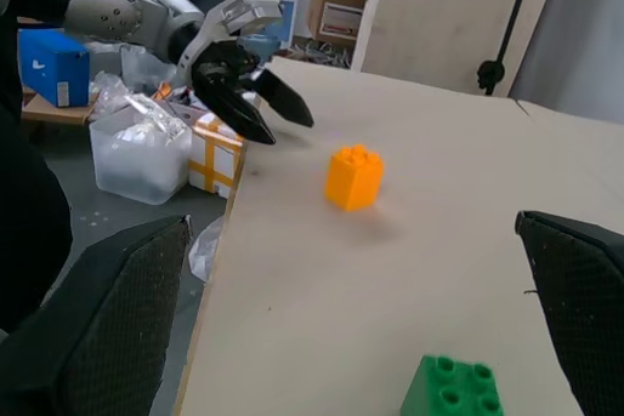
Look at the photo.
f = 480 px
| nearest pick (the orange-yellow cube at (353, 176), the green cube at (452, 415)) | green cube |
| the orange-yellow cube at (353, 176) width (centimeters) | 4.3 |
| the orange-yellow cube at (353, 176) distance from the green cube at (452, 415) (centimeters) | 20.0 |
